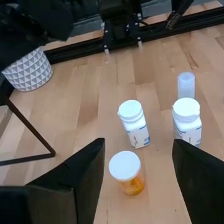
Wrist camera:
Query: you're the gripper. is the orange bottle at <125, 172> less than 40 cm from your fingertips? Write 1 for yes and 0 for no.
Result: 1
